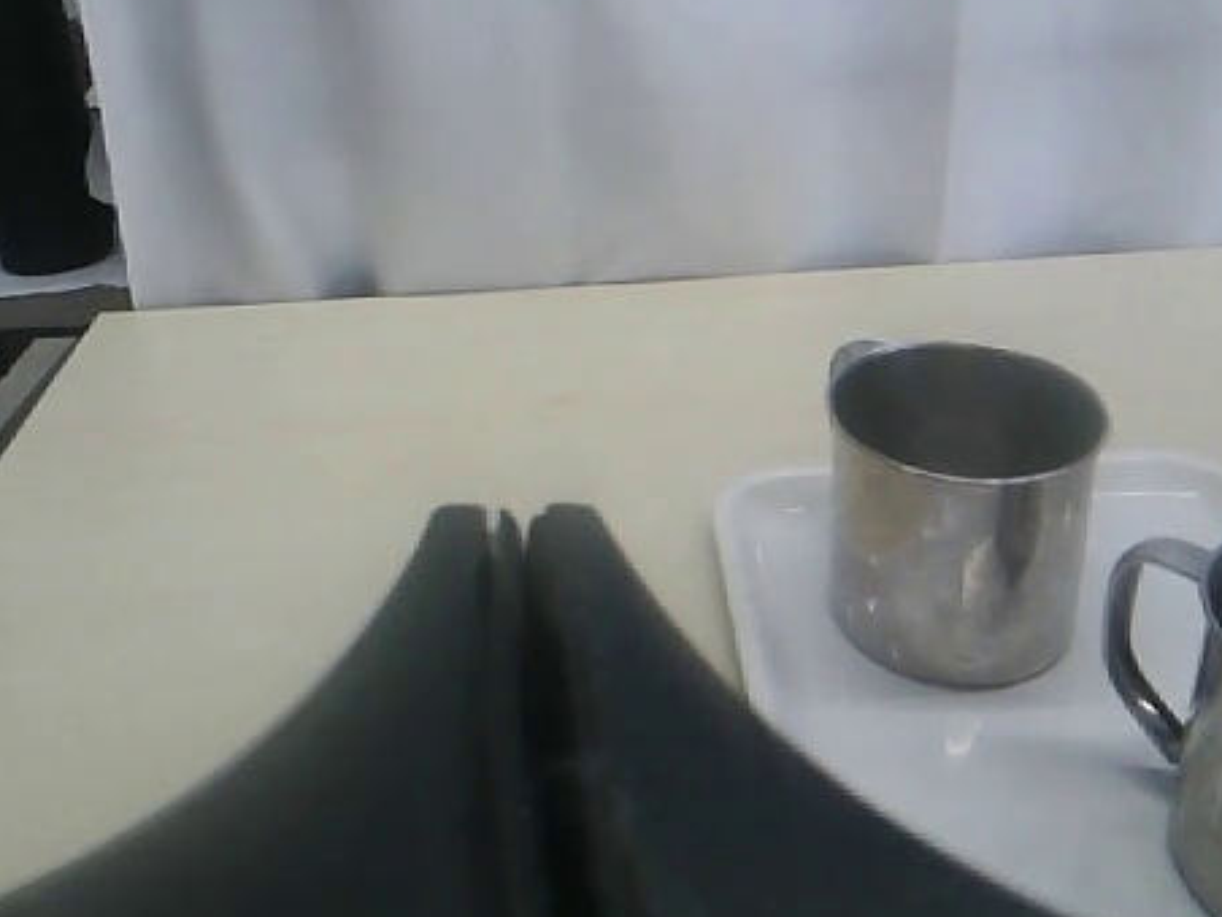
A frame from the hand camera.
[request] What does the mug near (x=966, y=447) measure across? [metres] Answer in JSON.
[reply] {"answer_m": 0.078}
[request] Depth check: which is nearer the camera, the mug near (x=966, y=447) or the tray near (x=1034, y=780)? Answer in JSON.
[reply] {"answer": "tray"}
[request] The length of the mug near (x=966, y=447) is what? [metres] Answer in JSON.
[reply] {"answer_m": 0.113}
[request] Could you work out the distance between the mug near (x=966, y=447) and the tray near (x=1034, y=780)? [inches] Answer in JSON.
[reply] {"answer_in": 4.6}
